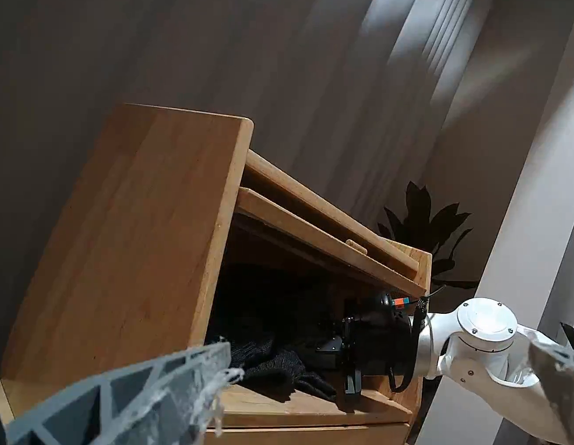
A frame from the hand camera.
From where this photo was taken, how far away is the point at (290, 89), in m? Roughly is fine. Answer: 1.45 m
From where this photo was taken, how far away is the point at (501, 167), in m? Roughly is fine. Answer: 1.93 m
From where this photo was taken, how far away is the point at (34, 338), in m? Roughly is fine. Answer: 0.50 m
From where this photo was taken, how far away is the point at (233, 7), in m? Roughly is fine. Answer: 1.24 m
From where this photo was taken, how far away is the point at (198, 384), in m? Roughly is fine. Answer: 0.10 m
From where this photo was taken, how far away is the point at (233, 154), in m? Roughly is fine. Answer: 0.36 m
